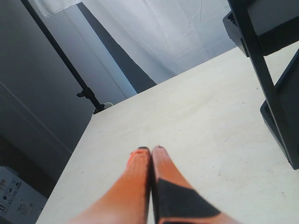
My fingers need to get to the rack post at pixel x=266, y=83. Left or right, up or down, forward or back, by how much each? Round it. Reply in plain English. Expressed in the hand's own frame, the displacement to the rack post at pixel x=266, y=83 is 12 centimetres right, 0 centimetres up and 14 centimetres forward.
